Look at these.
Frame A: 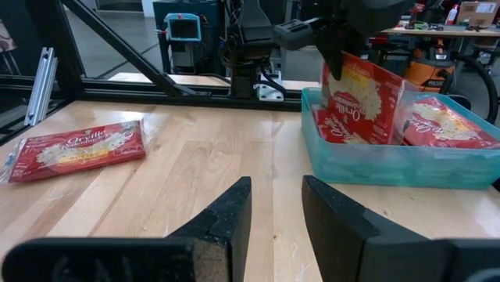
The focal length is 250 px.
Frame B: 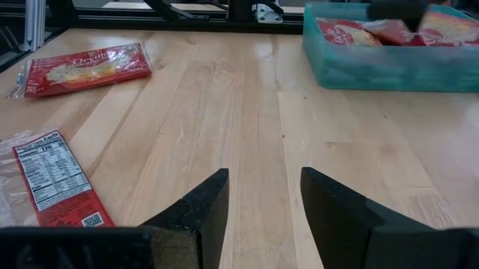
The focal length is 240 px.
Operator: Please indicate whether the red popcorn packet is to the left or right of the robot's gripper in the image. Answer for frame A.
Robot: left
